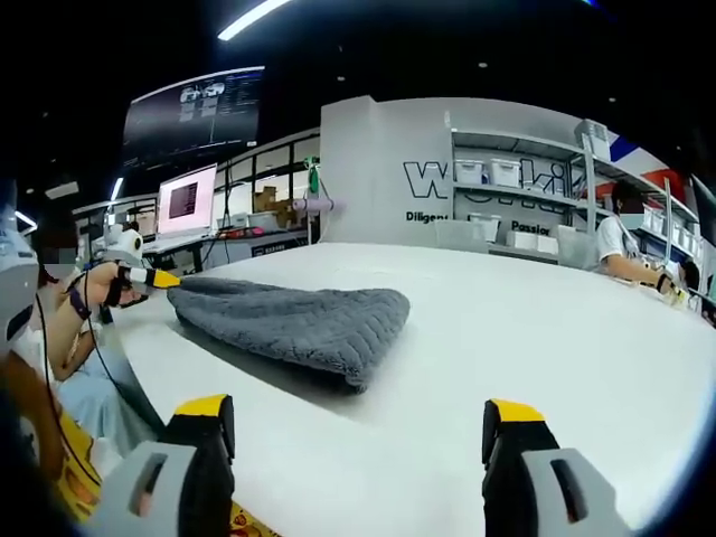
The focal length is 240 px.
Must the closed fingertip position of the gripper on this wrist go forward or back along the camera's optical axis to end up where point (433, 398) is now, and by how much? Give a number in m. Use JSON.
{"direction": "forward", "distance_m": 0.045}

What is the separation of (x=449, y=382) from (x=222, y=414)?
18.3 centimetres

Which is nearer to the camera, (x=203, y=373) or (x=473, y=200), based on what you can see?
(x=203, y=373)

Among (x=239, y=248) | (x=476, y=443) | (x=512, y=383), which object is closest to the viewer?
(x=476, y=443)

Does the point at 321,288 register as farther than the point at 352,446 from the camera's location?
Yes

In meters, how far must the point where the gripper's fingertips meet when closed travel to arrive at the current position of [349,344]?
0.065

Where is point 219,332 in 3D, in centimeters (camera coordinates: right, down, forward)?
(-16.0, 5.3, 23.2)

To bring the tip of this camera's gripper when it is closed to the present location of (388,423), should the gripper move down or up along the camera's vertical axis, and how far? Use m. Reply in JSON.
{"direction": "down", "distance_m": 0.045}

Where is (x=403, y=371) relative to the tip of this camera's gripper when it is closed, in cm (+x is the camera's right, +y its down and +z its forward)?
(3.0, 2.6, 8.3)

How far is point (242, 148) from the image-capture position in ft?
1.983

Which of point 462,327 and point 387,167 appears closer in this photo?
point 462,327

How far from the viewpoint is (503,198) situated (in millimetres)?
1971

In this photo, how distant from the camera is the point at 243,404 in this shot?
6.31 inches

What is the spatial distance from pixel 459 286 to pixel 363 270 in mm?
236

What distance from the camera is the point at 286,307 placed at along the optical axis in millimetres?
266

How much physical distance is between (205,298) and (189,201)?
58.2 cm

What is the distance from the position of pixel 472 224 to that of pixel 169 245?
64.13 inches

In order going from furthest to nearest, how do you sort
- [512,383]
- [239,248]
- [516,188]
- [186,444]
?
[239,248] > [516,188] > [512,383] > [186,444]

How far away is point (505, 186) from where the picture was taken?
1558 millimetres

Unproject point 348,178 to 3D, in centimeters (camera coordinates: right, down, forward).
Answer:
(-13.8, -129.6, 263.2)

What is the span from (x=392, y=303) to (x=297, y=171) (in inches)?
145.42

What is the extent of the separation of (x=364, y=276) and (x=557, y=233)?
1.972m

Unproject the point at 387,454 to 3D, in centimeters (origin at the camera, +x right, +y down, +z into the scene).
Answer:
(1.8, 10.9, 12.4)

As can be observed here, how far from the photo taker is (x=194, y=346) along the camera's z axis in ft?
0.765

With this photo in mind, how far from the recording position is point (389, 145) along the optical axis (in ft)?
7.751

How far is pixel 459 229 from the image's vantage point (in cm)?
148.0

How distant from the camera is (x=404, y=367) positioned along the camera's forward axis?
21.7cm
